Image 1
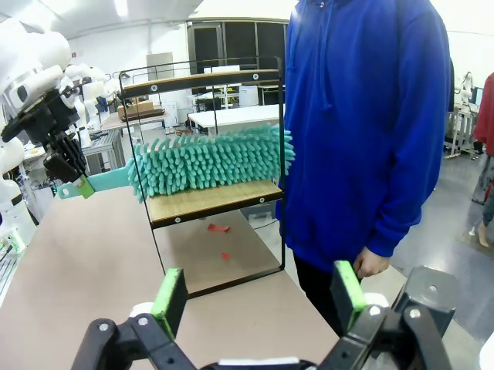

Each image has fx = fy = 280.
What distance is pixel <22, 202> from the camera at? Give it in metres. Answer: 0.77 meters.
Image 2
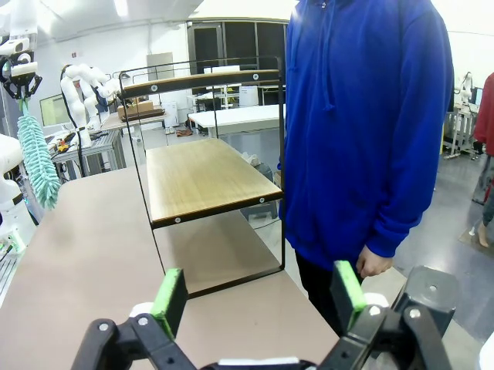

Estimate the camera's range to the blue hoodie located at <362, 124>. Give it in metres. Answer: 0.42 meters.
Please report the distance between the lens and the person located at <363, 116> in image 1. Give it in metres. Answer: 0.41 meters.
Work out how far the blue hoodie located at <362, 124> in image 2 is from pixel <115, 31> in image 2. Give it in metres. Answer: 6.37 meters.
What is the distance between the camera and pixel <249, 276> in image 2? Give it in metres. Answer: 0.48 meters.
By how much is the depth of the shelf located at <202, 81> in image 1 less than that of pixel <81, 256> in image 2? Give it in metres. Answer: 0.23 meters.
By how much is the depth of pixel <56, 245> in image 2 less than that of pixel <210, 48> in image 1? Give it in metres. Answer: 5.48 meters.
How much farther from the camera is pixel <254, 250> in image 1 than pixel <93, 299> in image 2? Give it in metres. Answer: 0.13 meters.
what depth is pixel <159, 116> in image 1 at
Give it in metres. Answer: 2.28 meters.
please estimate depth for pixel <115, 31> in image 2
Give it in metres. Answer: 4.85 meters.
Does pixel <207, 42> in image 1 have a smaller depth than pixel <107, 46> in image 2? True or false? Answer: False.
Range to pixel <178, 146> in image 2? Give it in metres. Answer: 0.72 meters.
